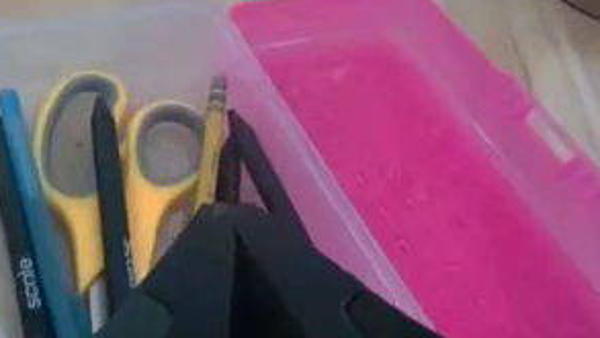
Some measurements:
Between the surface at [461, 76] and the surface at [439, 121], the distance is 27 mm.
In the real scene, the surface at [62, 103] and the surface at [209, 115] are separated by 62 mm, point to point.
The depth of the surface at [138, 52] is 285 mm.
The photo places the surface at [439, 121] at a depth of 358 mm.
Of the surface at [209, 115] and the surface at [461, 76], the one sitting further away is the surface at [461, 76].
The distance from the camera to the surface at [62, 103] is 258 mm.
